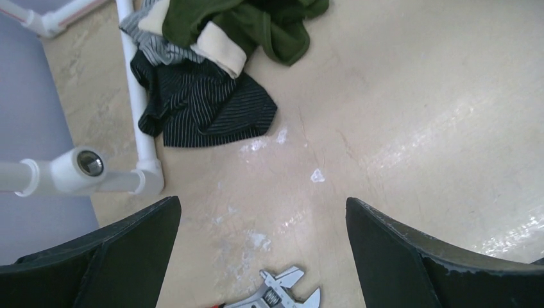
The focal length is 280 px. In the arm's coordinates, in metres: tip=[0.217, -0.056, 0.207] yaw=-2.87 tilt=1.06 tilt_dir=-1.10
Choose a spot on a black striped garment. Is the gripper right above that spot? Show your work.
Black striped garment: at (199, 103)
Spot straight below the gripper: (321, 205)
Error right in the image ≈ -0.156 m
Error up in the image ≈ 0.133 m
Image right, in the arm's axes = (cos(yaw), sin(yaw)) = (cos(-2.87), sin(-2.87)) = (-0.963, -0.268)
Image up, in the arm's axes = (-sin(yaw), cos(yaw)) = (0.268, -0.963)
Move = error right × image right + error up × image up = -0.156 × (-0.963, -0.268) + 0.133 × (0.268, -0.963) = (0.186, -0.086) m
Goal = tip + move = (0.217, -0.056) + (0.186, -0.086) = (0.403, -0.142) m
Distance to move = √(0.186² + (-0.086)²) = 0.205 m
Lined up (within 0.02 m)? 0.205 ≥ 0.02, so no
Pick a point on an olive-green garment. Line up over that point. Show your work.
Olive-green garment: at (257, 23)
Spot straight below the gripper: (321, 205)
Error right in the image ≈ -0.064 m
Error up in the image ≈ 0.217 m
Image right, in the arm's axes = (cos(yaw), sin(yaw)) = (cos(-2.87), sin(-2.87)) = (-0.963, -0.268)
Image up, in the arm's axes = (-sin(yaw), cos(yaw)) = (0.268, -0.963)
Move = error right × image right + error up × image up = -0.064 × (-0.963, -0.268) + 0.217 × (0.268, -0.963) = (0.120, -0.192) m
Goal = tip + move = (0.217, -0.056) + (0.120, -0.192) = (0.337, -0.248) m
Distance to move = √(0.120² + (-0.192)²) = 0.226 m
Lined up before the move (within 0.02 m)? 0.226 ≥ 0.02, so no
